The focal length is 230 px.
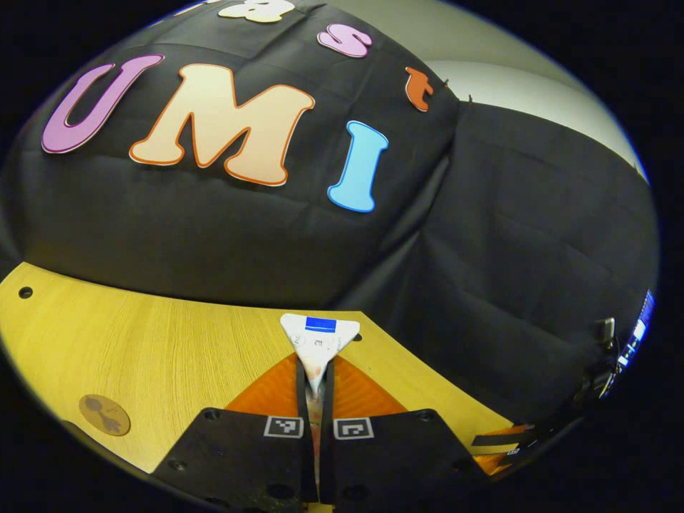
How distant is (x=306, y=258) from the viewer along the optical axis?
2.102 ft

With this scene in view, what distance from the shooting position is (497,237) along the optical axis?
0.719m

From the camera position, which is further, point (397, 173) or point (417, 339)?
point (417, 339)

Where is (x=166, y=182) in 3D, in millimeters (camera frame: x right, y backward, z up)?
(-354, -340, 175)

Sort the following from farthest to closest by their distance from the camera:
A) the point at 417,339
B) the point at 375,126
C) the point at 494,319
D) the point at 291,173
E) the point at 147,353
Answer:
the point at 417,339 → the point at 494,319 → the point at 375,126 → the point at 291,173 → the point at 147,353

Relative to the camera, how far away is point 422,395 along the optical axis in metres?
0.435

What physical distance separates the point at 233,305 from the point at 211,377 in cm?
30.9

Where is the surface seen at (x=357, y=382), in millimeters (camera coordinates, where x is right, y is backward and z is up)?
(9, -102, -75)

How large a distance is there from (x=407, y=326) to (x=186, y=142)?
1.023 meters

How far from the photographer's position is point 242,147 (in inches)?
16.37

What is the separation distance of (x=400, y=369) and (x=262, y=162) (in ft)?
2.227

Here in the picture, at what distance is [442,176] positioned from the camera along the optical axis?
2.789 feet

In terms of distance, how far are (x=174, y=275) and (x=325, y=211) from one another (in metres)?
0.441

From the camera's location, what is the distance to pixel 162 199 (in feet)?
1.147

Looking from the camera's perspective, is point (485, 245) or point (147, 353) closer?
point (147, 353)

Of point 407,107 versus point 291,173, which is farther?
point 407,107

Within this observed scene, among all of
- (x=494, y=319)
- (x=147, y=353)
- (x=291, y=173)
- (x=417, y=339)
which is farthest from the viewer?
(x=417, y=339)

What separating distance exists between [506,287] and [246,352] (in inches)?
33.98

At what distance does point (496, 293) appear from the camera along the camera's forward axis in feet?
2.313

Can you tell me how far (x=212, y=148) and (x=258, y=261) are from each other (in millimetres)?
331

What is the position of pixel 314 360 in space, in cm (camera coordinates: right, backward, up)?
(-1.5, -12.0, -7.0)

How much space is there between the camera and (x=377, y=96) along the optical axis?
55.4 centimetres

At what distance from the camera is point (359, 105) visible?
53.7cm
